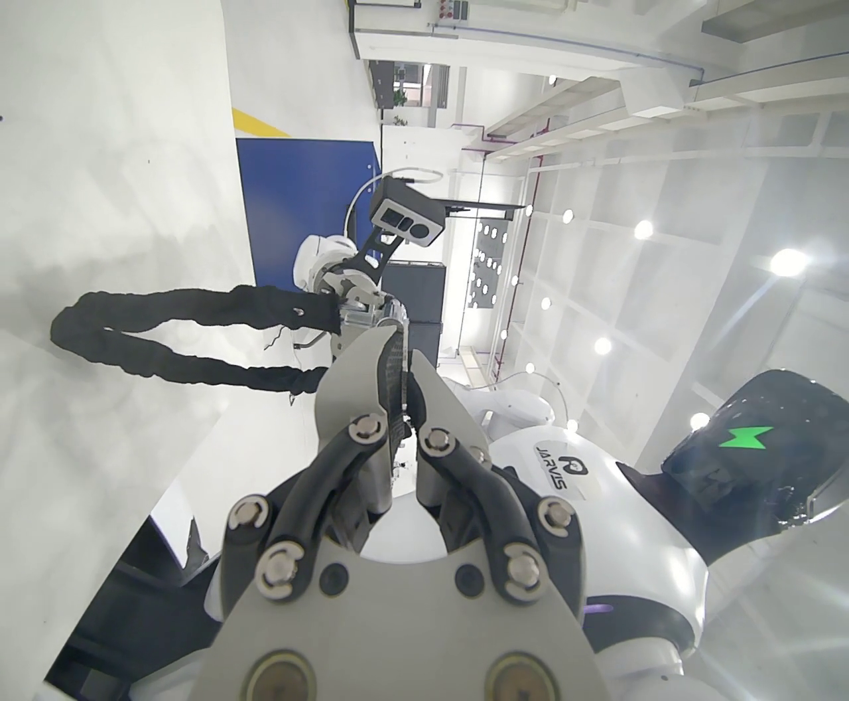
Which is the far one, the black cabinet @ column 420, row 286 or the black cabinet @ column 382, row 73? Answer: The black cabinet @ column 382, row 73 is more distant.
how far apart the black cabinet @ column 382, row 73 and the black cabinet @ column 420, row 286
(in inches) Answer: Somewhere around 173.4 inches.
